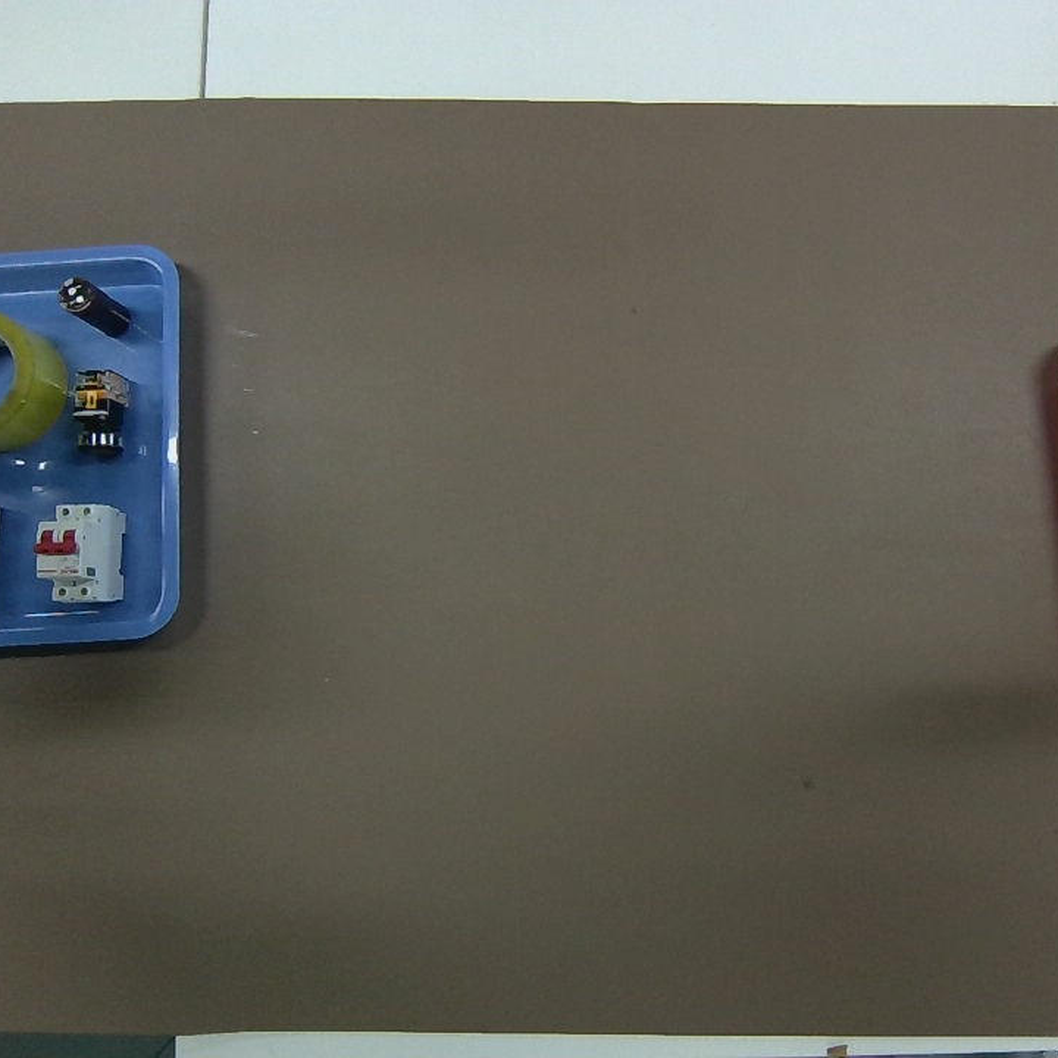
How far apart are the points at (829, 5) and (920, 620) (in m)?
0.561
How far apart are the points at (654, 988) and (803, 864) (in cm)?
15.6
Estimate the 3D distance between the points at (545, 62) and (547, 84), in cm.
1.9
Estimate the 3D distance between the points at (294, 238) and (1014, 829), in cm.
79.3
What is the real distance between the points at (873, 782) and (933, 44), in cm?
65.6
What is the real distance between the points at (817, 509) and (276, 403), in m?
0.474
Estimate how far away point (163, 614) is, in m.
0.818
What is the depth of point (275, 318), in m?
0.881
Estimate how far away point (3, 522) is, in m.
0.850
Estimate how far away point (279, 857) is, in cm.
83.2
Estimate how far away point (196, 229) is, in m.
0.882
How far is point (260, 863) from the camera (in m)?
0.830
